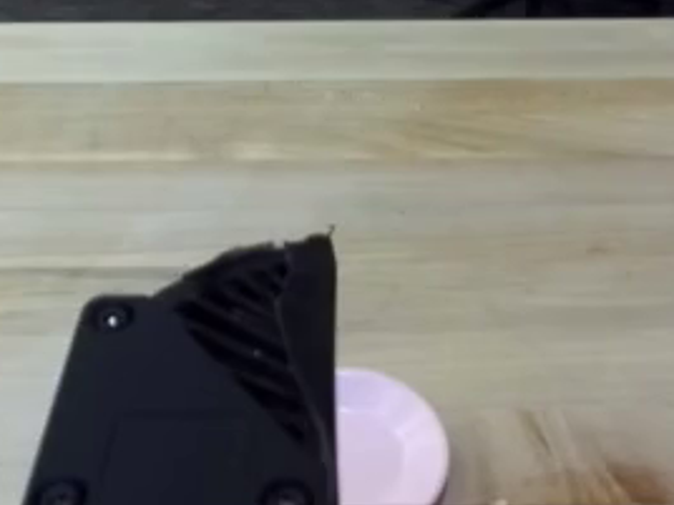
Between the surface at column 162, row 257 and the surface at column 124, row 56, the one that lies farther from the camera is the surface at column 124, row 56.
The distance between the lens and the surface at column 479, row 287 is 436mm.
The image puts the surface at column 569, row 1 at a depth of 2558mm.
The camera's distance to the surface at column 8, row 332 comes out to 413mm.
